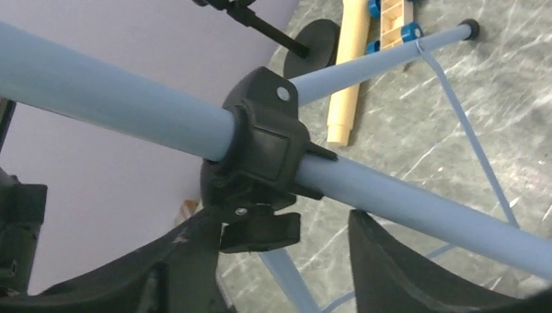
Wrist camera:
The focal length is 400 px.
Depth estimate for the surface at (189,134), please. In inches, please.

I'd estimate 5.1 inches.

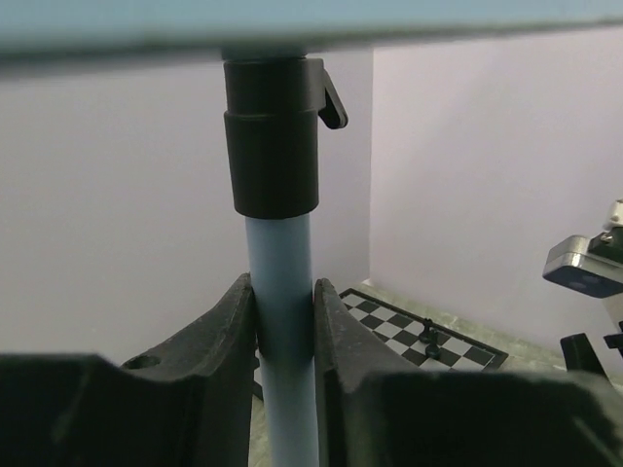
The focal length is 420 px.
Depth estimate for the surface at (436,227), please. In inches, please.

I'd estimate 31.4 inches.

